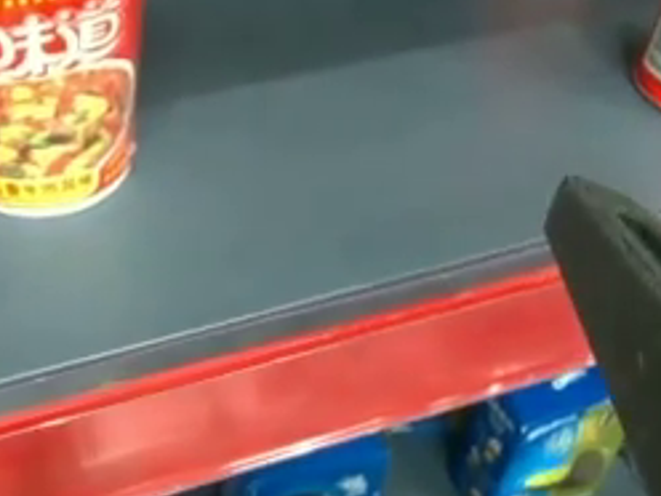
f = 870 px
Question: The noodle cup seen at (14, 14) and the spot at pixel (523, 49): which one is nearer to the camera? Format: JSON
Answer: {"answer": "noodle cup seen at (14, 14)"}

Question: Not the pixel distance, the real one: how far is the spot at pixel (646, 257) from the noodle cup seen at (14, 14) (meters)? Format: JSON
Answer: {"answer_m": 0.187}

Question: whether the spot at pixel (427, 449) is farther from the viewer than the spot at pixel (646, 257)
Format: JSON
Answer: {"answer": true}

Question: What's the distance from my viewpoint to the spot at pixel (227, 228) (meters)? Format: JSON
Answer: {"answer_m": 0.312}

Question: How far is the spot at pixel (110, 233) from me, looking through this camera (meters)? Format: JSON
Answer: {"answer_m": 0.303}

Question: depth from camera for the spot at pixel (502, 228)
Give it in meters. Format: JSON
Answer: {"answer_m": 0.329}

Question: Quick check: how far is the spot at pixel (110, 233) from the spot at pixel (227, 228) (meters)? Format: JSON
Answer: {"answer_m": 0.041}

